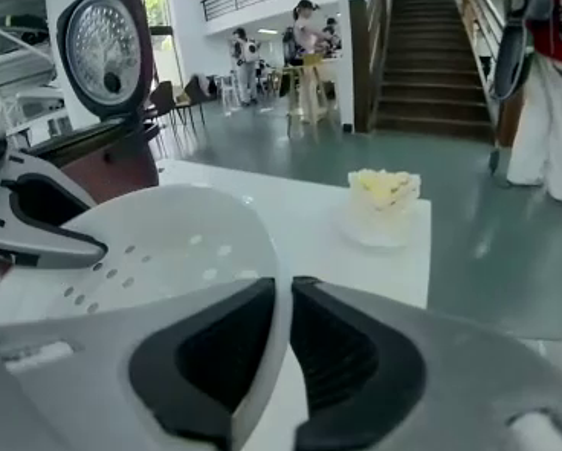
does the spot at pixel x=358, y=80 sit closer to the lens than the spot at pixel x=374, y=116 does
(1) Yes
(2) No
1

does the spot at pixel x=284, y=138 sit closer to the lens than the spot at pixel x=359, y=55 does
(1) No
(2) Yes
1

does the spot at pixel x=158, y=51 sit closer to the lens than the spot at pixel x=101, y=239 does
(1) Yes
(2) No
2

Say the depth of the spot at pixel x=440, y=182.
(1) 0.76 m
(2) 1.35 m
2

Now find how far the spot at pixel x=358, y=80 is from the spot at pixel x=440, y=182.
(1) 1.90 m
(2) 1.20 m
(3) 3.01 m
2

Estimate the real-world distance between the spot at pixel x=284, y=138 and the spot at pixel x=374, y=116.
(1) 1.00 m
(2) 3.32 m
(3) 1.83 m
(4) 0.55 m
1

